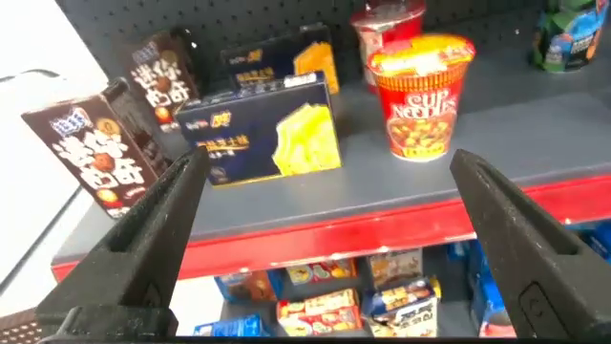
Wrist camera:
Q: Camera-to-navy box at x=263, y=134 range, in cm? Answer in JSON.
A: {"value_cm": 32.8}
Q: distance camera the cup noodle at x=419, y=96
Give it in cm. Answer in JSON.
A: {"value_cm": 27.9}
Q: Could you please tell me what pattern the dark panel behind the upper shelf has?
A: It has a pattern of small, regularly spaced holes, like a pegboard.
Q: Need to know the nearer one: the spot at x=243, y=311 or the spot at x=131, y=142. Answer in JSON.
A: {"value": "spot at x=131, y=142"}
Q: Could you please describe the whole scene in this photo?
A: A gripper with two dark fingers is facing a store-style shelf with a grey surface and a red front edge. On the shelf are brown boxes, dark blue and yellow boxes, and red instant noodle cups. More colourful packaged goods sit on a lower level, and a dark perforated panel stands behind the upper shelf.
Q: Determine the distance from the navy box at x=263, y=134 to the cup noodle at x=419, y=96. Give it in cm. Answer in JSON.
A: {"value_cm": 15.4}
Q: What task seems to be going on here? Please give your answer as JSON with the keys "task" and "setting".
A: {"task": "picking or arranging packaged goods with a gripper", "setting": "store-style shelf"}
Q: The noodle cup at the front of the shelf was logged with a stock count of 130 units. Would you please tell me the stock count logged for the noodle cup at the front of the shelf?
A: The logged stock count for that noodle cup is 130 units.
